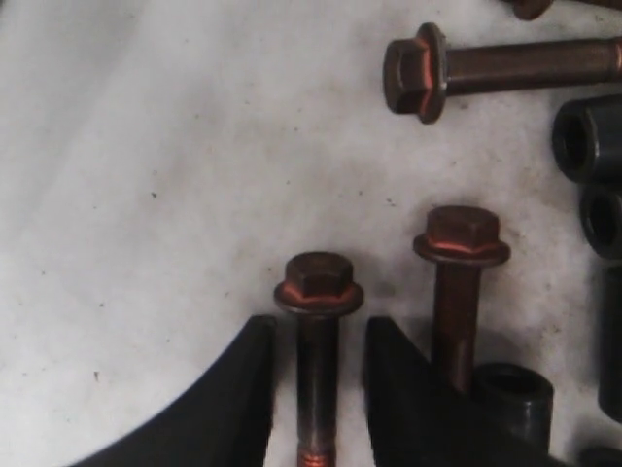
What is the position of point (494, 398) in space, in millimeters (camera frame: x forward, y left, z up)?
(110, -41, -42)

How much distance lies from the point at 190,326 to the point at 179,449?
0.195 feet

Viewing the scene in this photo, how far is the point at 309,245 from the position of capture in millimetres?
117

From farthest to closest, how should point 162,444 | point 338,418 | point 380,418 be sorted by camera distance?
point 338,418 → point 380,418 → point 162,444

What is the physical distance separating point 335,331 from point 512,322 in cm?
4.4

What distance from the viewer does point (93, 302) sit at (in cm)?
12.0

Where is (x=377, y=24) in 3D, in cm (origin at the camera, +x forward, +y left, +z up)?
(10.7, -1.5, 4.2)

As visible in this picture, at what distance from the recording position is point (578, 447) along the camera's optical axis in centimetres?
12.4

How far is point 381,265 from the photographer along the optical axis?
11.7 centimetres

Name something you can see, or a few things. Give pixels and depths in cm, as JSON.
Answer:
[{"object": "sleeve", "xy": [515, 399], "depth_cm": 10.8}]

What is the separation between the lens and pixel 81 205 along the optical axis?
0.381 feet

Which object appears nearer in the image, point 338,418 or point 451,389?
point 451,389

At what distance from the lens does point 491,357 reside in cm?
12.0

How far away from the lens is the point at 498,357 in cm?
12.0

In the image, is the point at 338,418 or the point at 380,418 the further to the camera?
the point at 338,418

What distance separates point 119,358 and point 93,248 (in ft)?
0.095

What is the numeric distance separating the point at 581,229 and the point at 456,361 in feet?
0.141

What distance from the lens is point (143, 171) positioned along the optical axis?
0.114 metres
